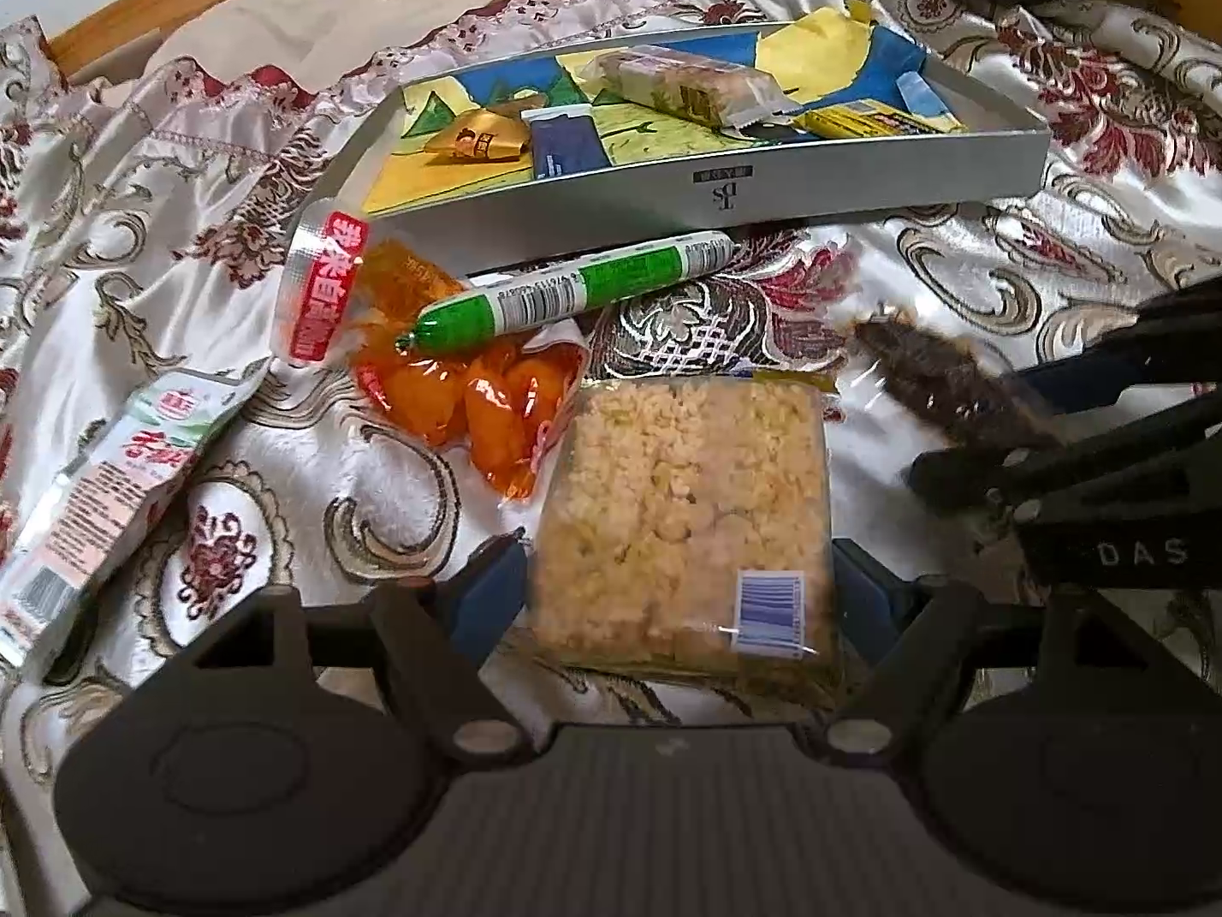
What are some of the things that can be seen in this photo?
Packaged snacks, a shallow box, patterned fabric, gripper jaws
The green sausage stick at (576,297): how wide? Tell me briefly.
The span of the green sausage stick at (576,297) from edge to edge is 0.7 inches.
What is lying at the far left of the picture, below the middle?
It is a long, flat packet with red writing and a barcode.
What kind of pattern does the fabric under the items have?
It has a pattern of flowers and curling scrolls in dark red, brown and beige.
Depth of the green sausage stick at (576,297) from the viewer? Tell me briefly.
The z-distance from the camera to the green sausage stick at (576,297) is 8.2 inches.
